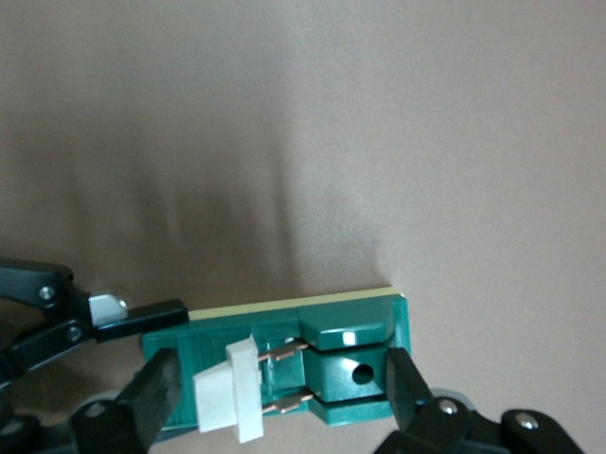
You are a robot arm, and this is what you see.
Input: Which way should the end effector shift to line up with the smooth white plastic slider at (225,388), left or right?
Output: left
